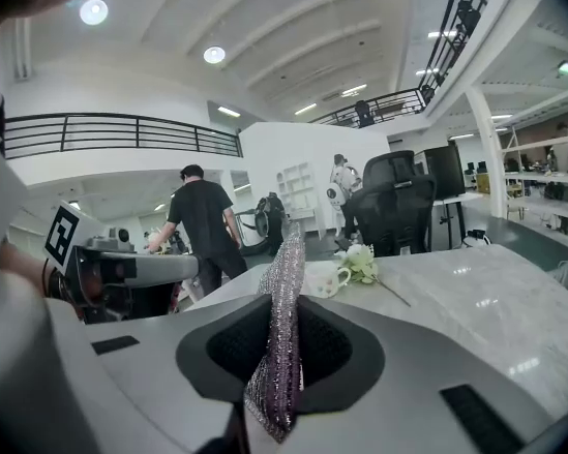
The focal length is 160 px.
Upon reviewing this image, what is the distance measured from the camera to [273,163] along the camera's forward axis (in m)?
4.07

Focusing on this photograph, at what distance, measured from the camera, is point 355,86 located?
3676mm

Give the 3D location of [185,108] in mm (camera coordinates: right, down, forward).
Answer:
(-2520, -3002, 2987)

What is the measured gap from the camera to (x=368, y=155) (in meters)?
3.05

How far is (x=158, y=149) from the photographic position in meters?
2.54

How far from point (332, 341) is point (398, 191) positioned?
0.88 metres

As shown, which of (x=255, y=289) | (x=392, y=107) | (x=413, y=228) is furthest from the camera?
(x=392, y=107)

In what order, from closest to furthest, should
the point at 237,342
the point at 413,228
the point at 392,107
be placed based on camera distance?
1. the point at 237,342
2. the point at 413,228
3. the point at 392,107

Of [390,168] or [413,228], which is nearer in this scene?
[390,168]

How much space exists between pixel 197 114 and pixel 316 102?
3.72 meters

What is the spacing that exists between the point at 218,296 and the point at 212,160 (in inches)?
155.53

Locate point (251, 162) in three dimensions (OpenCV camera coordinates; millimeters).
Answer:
(-948, -1885, 4351)

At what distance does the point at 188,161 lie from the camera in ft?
10.29

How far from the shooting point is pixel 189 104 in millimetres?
3071

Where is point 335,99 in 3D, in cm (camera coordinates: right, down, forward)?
(171.4, -417.7, 412.6)

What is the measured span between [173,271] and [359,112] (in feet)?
18.36

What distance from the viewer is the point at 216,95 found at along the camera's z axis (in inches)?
139.20

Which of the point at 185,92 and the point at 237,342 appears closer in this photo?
the point at 237,342

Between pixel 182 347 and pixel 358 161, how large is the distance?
3877 millimetres

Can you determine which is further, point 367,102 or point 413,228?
point 367,102

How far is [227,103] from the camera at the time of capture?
378.3cm

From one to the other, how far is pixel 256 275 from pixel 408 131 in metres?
5.36

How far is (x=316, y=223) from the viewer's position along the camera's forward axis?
378.8cm
